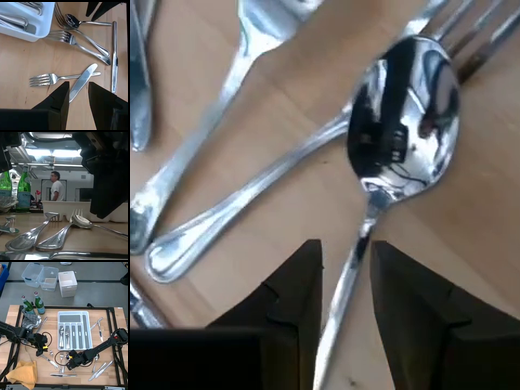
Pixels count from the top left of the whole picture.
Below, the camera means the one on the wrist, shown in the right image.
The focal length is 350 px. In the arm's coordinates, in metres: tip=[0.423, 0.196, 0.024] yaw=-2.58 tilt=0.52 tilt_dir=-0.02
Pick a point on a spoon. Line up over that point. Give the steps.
Spoon: pixel (405, 108)
Spot straight below the gripper: (374, 240)
Gap right in the image ≈ 0.012 m
Gap up in the image ≈ 0.046 m
Image right, in the arm's axes = (cos(yaw), sin(yaw)) = (cos(-2.58), sin(-2.58)) = (-0.846, -0.533)
Image up, in the arm's axes = (-sin(yaw), cos(yaw)) = (0.533, -0.846)
Move = gap right · image right + gap up · image up = 0.012 · (-0.846, -0.533) + 0.046 · (0.533, -0.846) = (0.014, -0.045) m
New position = tip + move = (0.423, 0.196) + (0.014, -0.045) = (0.437, 0.151) m
Distance to move = √(0.014² + (-0.045)²) = 0.047 m
Lined up already (within 0.02 m)? 0.047 ≥ 0.02, so no
